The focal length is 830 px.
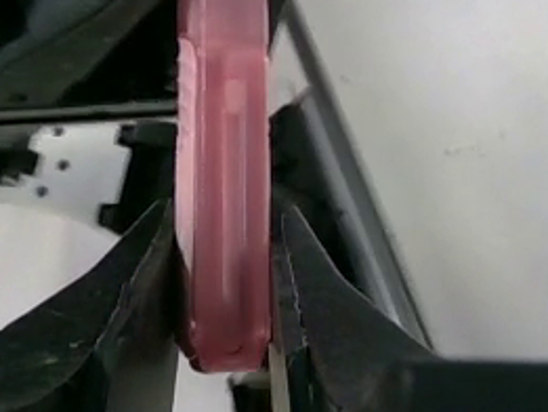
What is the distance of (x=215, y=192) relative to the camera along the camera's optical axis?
11.9 centimetres

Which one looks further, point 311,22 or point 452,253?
point 311,22

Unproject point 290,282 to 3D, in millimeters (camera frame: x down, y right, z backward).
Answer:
(9, 2, -104)

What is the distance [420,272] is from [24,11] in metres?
0.365

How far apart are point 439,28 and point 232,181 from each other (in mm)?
436

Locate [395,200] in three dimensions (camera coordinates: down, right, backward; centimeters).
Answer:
(-0.4, 7.5, -51.6)

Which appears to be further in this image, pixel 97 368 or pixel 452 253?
pixel 452 253

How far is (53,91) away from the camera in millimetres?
159

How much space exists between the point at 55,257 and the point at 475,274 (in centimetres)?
43.4

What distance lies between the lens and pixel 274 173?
0.584 metres

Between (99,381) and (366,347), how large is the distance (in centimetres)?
2.7

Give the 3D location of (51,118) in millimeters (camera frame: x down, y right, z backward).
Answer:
(-19, -48, -176)

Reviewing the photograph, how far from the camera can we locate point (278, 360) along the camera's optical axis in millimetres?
80

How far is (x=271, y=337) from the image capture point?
87mm

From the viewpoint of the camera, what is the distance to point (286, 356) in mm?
83

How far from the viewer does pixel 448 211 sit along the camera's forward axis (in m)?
0.487

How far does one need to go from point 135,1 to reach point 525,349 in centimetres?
35.8

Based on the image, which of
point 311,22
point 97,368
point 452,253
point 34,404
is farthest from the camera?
point 311,22

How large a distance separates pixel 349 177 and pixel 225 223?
1.404 ft

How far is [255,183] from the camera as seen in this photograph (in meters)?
0.120

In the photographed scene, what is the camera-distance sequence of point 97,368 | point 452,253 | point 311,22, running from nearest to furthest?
point 97,368, point 452,253, point 311,22

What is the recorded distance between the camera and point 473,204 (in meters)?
0.476
